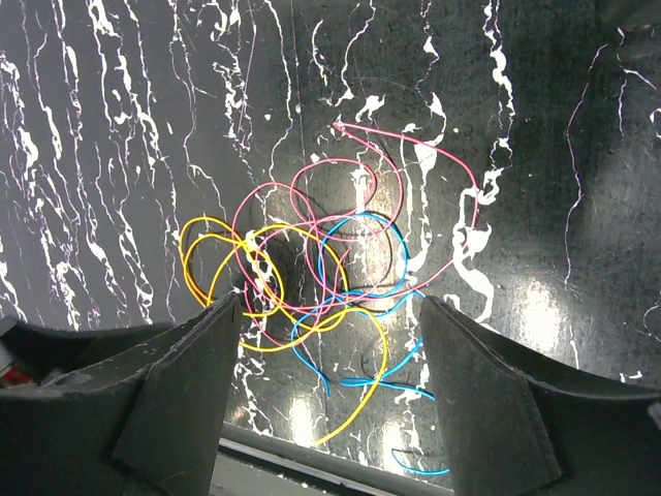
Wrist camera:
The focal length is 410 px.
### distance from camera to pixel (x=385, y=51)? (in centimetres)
about 24.9 centimetres

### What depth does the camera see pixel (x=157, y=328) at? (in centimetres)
about 33.4 centimetres

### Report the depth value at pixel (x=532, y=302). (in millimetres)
about 248 millimetres

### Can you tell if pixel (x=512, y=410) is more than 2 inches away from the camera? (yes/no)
yes

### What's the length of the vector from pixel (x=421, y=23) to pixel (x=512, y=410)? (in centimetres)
about 23.1 centimetres

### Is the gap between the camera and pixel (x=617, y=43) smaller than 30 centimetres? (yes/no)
yes

